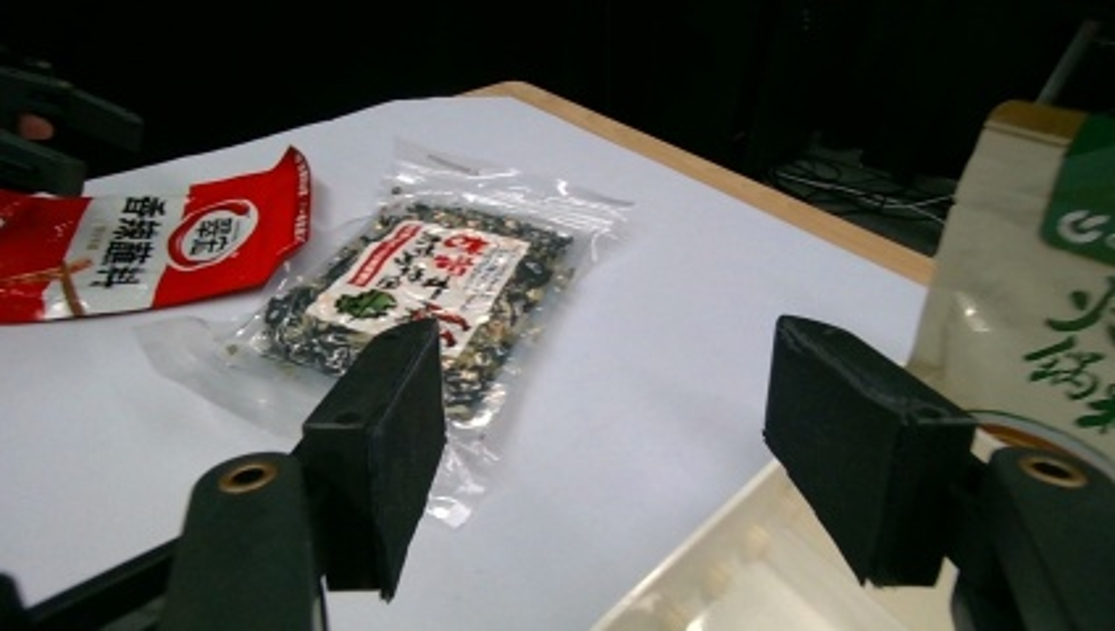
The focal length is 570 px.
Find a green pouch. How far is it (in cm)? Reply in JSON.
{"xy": [1040, 290], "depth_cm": 21.3}
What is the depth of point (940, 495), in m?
0.070
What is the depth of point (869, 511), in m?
0.074
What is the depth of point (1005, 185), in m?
0.209
